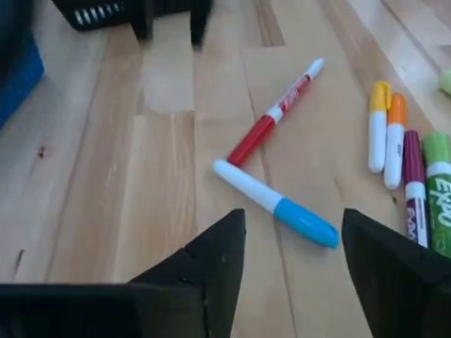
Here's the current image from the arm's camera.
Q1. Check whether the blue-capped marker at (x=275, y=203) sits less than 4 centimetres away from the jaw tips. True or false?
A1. false

